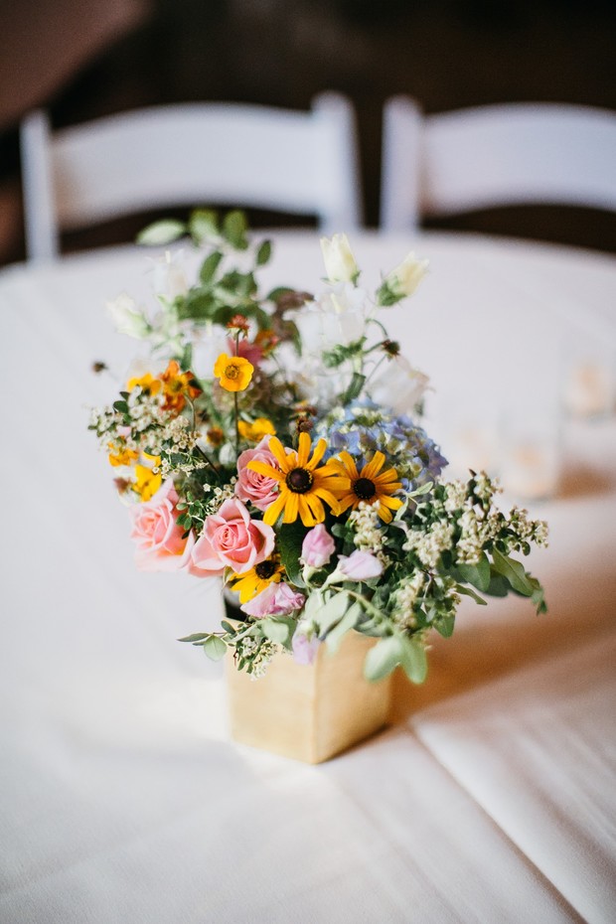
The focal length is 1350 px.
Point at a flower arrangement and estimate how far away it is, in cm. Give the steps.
Location: (297, 461)
Edges: (142, 238), (424, 676)
Size in pixels = sqrt((424 - 142)^2 + (676 - 238)^2) = 521 px
Real size: about 32.9 cm
Distance = focal length * real size / size in pixels = 1350 * 32.9 / 521 = 85.2 cm
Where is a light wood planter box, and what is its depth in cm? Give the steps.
Location: (309, 703)
Edges: (230, 715), (388, 690)
Size in pixels = sqrt((388 - 230)^2 + (715 - 690)^2) = 160 px
Real size: about 11.1 cm
Distance = focal length * real size / size in pixels = 1350 * 11.1 / 160 = 93.7 cm
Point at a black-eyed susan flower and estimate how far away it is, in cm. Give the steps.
Location: (302, 482)
Edges: (273, 436), (324, 519)
Size in pixels = sqrt((324 - 273)^2 + (519 - 436)^2) = 97 px
Real size: about 5.9 cm
Distance = focal length * real size / size in pixels = 1350 * 5.9 / 97 = 82.1 cm
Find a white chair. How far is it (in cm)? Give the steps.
Location: (191, 164)
Edges: (24, 176), (355, 152)
Size in pixels = sqrt((355 - 24)^2 + (176 - 152)^2) = 332 px
Real size: about 42.1 cm
Distance = focal length * real size / size in pixels = 1350 * 42.1 / 332 = 171.2 cm
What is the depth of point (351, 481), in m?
0.840
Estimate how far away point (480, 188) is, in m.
1.737
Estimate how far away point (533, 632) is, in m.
1.066
